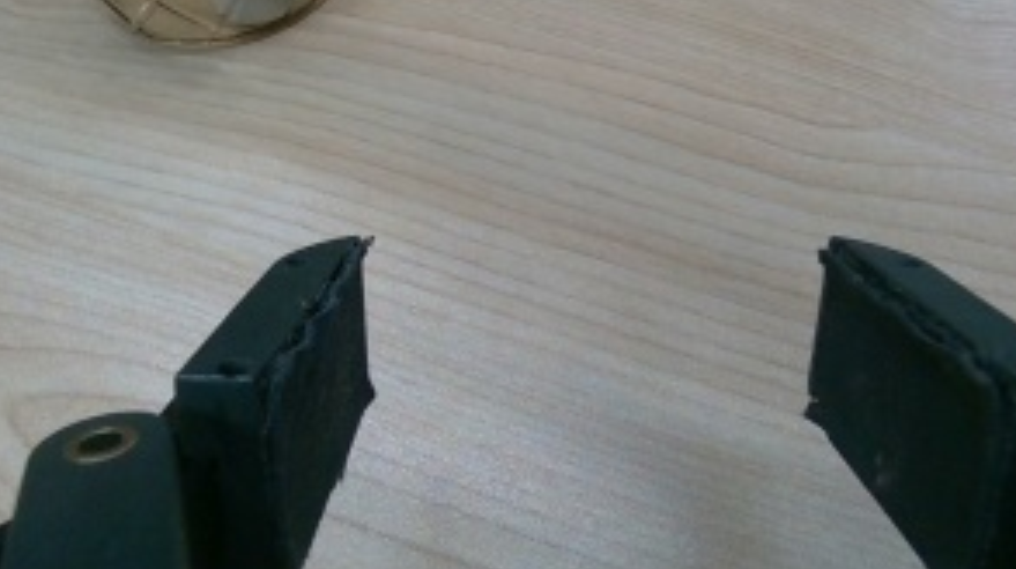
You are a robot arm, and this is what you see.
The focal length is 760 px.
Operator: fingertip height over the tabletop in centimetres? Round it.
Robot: Approx. 4 cm
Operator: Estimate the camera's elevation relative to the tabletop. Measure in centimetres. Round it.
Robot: Approx. 13 cm
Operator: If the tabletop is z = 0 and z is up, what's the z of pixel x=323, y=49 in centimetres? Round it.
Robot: Approx. 0 cm
